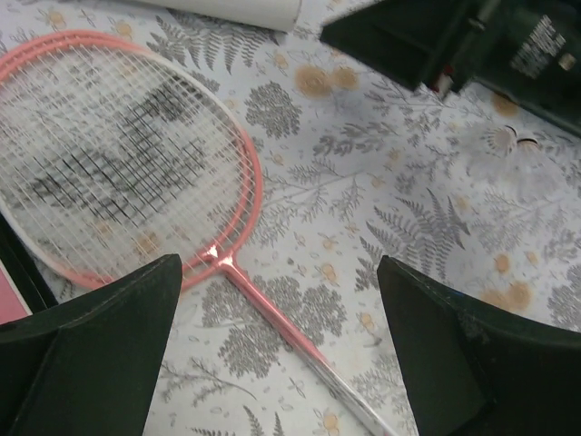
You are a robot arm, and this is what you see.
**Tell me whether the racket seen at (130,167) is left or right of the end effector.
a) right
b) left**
b

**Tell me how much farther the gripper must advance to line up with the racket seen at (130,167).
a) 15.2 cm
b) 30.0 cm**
a

